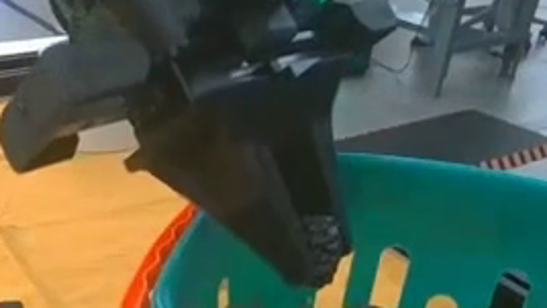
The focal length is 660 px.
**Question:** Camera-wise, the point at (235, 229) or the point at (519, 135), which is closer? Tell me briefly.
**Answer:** The point at (235, 229) is in front.

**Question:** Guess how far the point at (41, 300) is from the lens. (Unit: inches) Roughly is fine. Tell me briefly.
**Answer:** Approximately 14 inches.

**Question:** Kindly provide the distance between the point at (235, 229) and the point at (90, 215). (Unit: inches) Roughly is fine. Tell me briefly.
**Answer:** Just about 9 inches.

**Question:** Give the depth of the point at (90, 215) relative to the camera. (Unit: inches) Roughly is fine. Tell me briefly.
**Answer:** Approximately 17 inches.

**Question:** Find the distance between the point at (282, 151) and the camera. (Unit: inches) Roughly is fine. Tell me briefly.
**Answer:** Depth: 11 inches.

